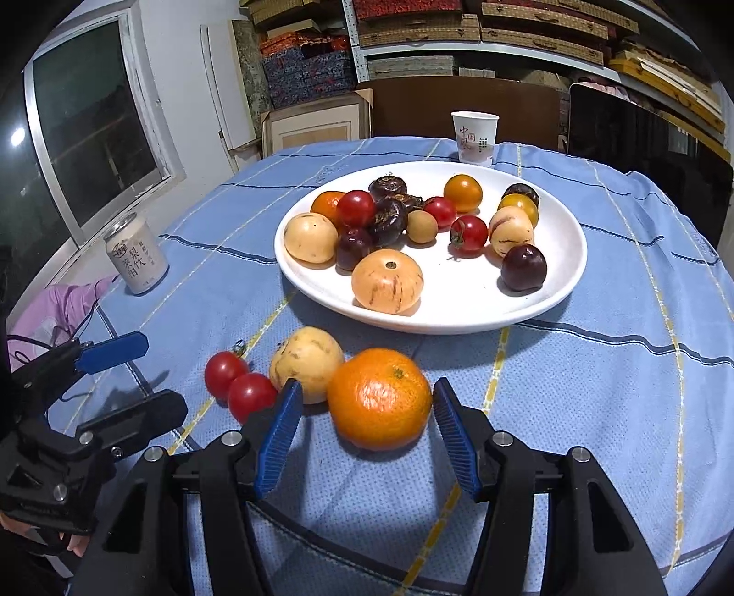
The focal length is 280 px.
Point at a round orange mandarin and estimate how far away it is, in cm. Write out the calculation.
Pixel: (380, 398)
Endpoints: (330, 414), (429, 385)
Span in pixels = √((429 - 330)² + (414 - 385)²) = 103 px
Actual span ≈ 4.4 cm
Depth = focal length · actual span / span in pixels = 280 · 4.4 / 103 = 12.0 cm
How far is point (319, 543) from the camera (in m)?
0.099
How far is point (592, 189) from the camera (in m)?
0.300
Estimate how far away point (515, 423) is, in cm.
12.5
